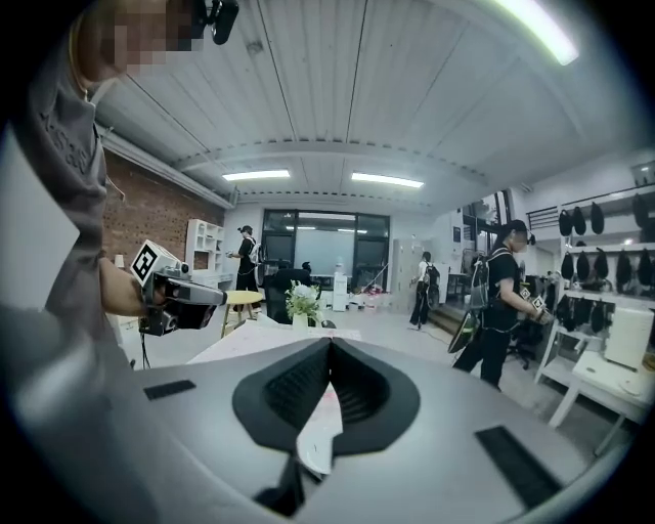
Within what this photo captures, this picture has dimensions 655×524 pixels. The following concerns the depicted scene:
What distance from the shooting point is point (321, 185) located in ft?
10.874

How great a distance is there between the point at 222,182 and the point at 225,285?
2.451 metres

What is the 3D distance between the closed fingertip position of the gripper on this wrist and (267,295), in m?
1.343

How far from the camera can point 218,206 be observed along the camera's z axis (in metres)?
3.469

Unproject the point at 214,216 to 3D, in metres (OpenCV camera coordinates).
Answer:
(-3.049, -1.214, 3.381)

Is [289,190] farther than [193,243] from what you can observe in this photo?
Yes

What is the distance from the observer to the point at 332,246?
13.437 ft

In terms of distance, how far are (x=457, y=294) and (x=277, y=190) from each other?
5.599m

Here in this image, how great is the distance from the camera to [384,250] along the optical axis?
409.5cm

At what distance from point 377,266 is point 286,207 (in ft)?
9.765

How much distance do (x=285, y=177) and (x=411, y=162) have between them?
2.442 m

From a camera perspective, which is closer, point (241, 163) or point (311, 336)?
point (311, 336)

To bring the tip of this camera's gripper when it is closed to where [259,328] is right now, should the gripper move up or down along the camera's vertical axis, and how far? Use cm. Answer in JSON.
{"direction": "down", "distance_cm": 33.6}

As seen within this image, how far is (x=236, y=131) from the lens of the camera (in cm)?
155.6

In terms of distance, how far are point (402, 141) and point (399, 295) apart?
3026 mm

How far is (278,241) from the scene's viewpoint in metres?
4.091

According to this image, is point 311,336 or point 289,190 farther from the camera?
point 289,190

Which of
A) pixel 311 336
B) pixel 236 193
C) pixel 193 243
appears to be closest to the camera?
pixel 311 336

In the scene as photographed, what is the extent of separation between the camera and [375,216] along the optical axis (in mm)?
4104

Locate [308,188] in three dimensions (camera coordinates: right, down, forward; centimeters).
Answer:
(-55.0, -178.6, 348.9)

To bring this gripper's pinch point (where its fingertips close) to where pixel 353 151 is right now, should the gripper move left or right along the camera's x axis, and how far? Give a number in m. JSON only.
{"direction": "right", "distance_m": 0.319}

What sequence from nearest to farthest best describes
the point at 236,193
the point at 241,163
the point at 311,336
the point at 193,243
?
the point at 311,336
the point at 241,163
the point at 193,243
the point at 236,193

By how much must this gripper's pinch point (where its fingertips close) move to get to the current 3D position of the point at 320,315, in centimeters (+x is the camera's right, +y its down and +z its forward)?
(-3.6, 16.2, 50.2)

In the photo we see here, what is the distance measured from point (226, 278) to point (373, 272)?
3.711m

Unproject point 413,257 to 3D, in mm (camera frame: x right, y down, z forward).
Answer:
(1931, -130, 3369)

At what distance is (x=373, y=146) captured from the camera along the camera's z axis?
190.2cm

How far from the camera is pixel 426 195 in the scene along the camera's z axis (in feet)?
10.679
